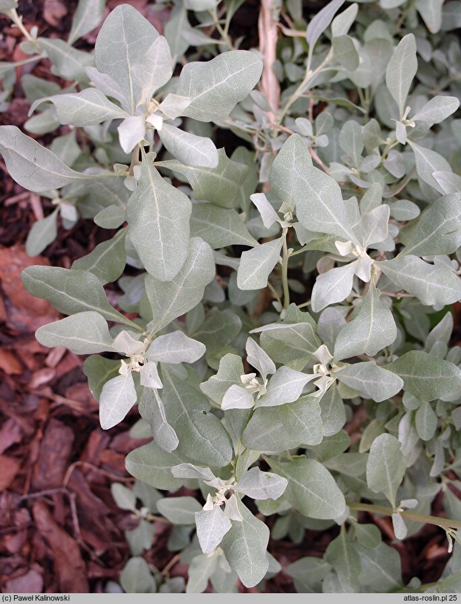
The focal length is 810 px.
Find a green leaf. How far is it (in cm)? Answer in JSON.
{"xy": [159, 223], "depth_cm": 29.4}
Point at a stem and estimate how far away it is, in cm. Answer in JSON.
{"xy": [285, 270], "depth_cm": 32.5}
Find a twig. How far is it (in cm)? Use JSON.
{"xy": [96, 470], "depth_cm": 43.9}
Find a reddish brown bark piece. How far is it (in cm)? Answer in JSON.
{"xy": [62, 552], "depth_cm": 42.9}
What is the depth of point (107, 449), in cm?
44.0
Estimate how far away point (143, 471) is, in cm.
32.5
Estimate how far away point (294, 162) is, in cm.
29.8
